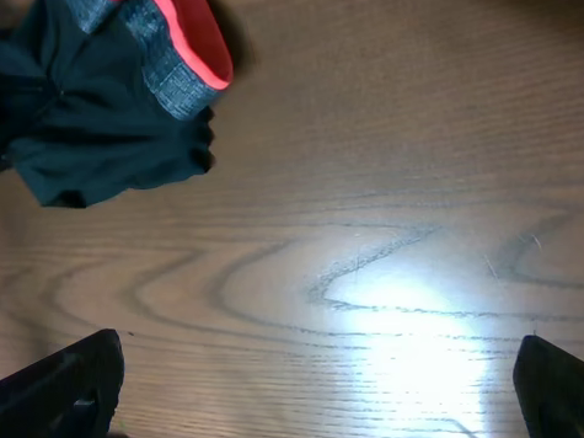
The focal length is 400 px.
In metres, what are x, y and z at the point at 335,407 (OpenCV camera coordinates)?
(0.037, 0.158, 0.332)

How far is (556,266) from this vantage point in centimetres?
24.9

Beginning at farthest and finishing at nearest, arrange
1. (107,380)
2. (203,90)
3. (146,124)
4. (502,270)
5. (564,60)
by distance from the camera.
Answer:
(146,124), (203,90), (502,270), (564,60), (107,380)

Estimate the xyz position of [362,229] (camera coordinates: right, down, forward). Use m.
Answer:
(0.053, 0.008, 0.296)

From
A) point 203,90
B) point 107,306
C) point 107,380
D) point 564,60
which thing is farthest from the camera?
point 107,306

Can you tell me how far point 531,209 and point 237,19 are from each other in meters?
0.25

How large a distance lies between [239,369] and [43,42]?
0.34m

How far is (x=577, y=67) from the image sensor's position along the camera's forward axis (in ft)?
0.74

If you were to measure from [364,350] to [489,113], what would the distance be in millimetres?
196

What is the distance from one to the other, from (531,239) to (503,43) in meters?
0.13

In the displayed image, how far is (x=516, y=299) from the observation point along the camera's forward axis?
0.26 m

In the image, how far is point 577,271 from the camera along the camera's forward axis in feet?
0.80

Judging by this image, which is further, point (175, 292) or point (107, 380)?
point (175, 292)

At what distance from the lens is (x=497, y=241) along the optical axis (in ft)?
0.85

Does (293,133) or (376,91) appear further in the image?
(293,133)

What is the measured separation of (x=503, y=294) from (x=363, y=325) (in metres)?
0.10

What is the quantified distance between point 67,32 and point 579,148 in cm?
40.9

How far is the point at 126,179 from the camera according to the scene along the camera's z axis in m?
0.36

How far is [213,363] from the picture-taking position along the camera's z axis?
1.222 feet

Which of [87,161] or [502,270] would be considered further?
[87,161]

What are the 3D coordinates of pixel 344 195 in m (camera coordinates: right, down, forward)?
(0.040, -0.018, 0.296)

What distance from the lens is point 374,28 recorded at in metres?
0.27

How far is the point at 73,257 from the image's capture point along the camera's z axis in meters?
0.42
